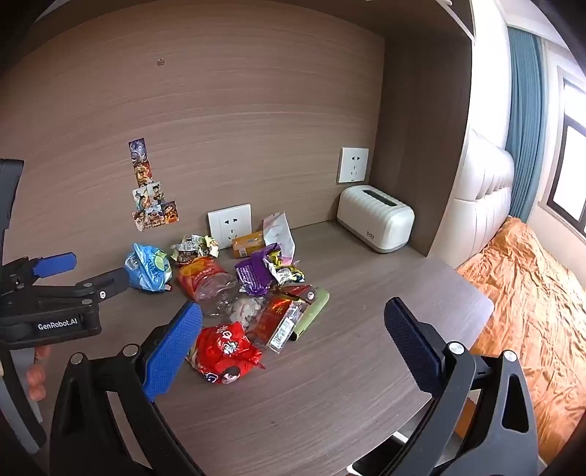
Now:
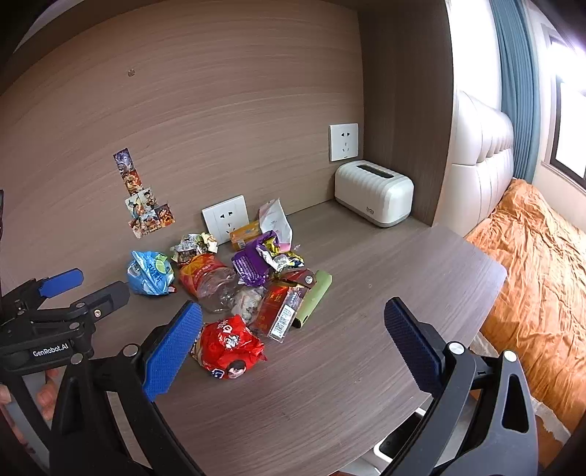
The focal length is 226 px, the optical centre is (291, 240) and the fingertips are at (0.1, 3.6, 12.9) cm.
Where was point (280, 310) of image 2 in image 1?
[281, 321]
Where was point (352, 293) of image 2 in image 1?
[347, 313]
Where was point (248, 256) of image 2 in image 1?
[252, 266]
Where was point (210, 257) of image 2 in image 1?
[210, 261]
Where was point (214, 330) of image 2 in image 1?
[212, 335]
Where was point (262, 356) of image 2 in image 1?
[260, 364]
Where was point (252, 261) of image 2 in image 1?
[256, 271]
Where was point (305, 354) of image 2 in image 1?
[297, 367]
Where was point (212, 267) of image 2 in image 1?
[213, 271]
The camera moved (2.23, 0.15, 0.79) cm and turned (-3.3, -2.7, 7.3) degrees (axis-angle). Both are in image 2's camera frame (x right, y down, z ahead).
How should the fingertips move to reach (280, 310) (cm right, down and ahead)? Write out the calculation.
Match in image 1: (281, 321)
Lens distortion: small
Without the rotation = (281, 321) rotated by (3.3, 2.7, -7.3) degrees = (301, 307)
Disparity in x = 301 - 280 = 21 px
Pixels from centre = 301 - 291 = 10 px
Depth = (focal length * move right - pixels from centre * move ahead) / disparity = (226 * 2.23 - 10 * 0.79) / 21 = (503.98 - 7.9) / 21 = 496.08 / 21 = 23.6 cm
Right of the camera ≈ -1.2 cm
Down from the camera ≈ 7.5 cm
Offset = (right, down, depth) - fingertips = (-1.2, 7.5, 23.6) - (0.1, 3.6, 12.9) = (-1.3, 3.9, 10.7) cm
Would closing now pinch that exact spot? no
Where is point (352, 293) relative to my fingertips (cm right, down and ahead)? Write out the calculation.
Match in image 1: (347, 313)
Lens distortion: too large to triangulate
Depth ≈ 31.5 cm
Right of the camera ≈ 8.9 cm
Down from the camera ≈ 7.7 cm
Offset = (right, down, depth) - fingertips = (8.9, 7.7, 31.5) - (0.1, 3.6, 12.9) = (8.8, 4.1, 18.6) cm
Would closing now pinch that exact spot? no
